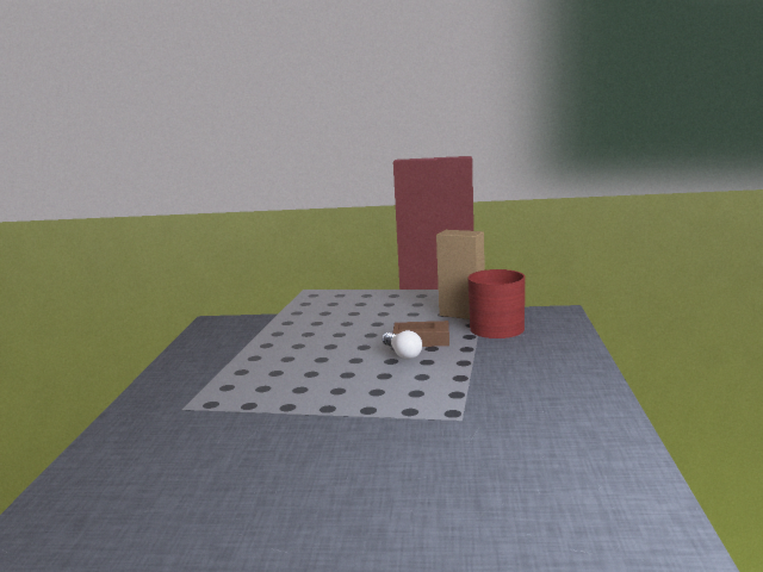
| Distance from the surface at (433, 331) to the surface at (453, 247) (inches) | 5.6 inches |
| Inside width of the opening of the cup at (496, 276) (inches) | 2.8 inches |
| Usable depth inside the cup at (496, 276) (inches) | 2.7 inches |
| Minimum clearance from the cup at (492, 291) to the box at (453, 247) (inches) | 0.3 inches |
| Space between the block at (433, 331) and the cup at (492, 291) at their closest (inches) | 1.2 inches |
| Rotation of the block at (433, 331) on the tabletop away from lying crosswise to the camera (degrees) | 4° |
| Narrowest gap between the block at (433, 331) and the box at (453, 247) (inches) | 2.6 inches |
